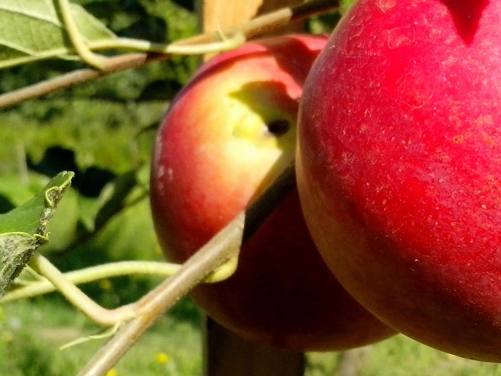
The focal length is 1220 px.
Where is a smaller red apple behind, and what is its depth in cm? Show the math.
Location: (229, 177)
Endpoints: (213, 60), (292, 348)
Size in pixels = √((292 − 213)² + (348 − 60)²) = 299 px
Actual size ≈ 6.4 cm
Distance from the camera = focal length × actual size / size in pixels = 1220 × 6.4 / 299 = 26.1 cm
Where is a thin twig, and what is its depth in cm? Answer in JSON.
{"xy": [109, 275], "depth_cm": 23.2}
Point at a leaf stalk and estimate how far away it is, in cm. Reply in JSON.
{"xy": [66, 6], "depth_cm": 25.8}
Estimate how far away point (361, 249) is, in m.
0.208
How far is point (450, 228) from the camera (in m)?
0.199
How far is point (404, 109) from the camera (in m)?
0.201
